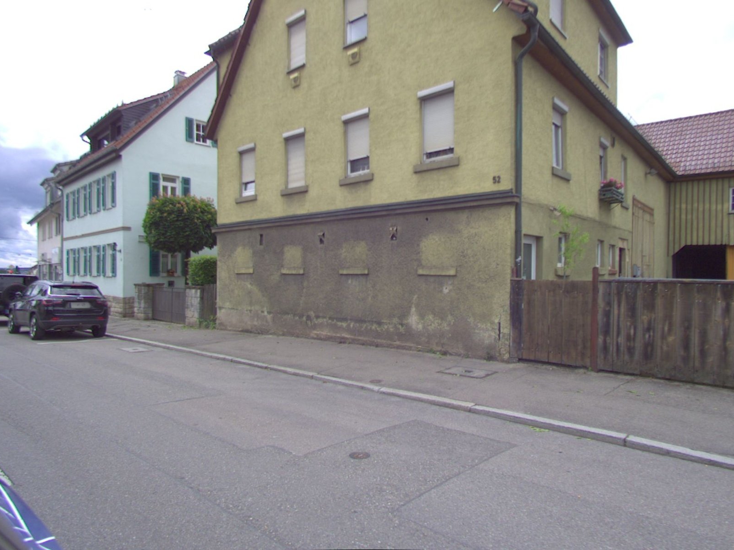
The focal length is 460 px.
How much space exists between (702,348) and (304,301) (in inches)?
319

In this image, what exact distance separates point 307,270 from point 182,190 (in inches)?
488

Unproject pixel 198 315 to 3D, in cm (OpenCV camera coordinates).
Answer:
(-562, 132, 1537)

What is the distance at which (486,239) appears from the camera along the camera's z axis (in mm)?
8245

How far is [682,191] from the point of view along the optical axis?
20.1 m

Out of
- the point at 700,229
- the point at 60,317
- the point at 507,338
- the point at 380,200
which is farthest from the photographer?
the point at 700,229

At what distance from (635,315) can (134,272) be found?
1903 centimetres

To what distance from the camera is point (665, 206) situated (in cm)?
2001

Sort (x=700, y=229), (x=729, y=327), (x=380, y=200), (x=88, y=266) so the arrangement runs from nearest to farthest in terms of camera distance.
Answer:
(x=729, y=327), (x=380, y=200), (x=700, y=229), (x=88, y=266)

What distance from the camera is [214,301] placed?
1476 centimetres

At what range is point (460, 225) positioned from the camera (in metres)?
8.62

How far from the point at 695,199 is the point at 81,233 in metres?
29.3

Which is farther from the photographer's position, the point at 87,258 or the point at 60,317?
the point at 87,258

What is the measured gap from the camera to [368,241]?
1009 centimetres

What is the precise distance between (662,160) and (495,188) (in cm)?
1285

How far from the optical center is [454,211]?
8701mm

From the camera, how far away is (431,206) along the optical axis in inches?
353

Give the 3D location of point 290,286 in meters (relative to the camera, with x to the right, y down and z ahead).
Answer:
(-1.98, 0.28, 11.92)

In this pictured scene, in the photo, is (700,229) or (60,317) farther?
(700,229)

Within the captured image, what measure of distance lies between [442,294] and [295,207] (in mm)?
4876

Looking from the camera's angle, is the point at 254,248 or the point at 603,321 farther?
the point at 254,248

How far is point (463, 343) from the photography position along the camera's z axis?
28.2 ft

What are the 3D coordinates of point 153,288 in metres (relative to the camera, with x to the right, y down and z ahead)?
(-8.59, 0.51, 18.53)
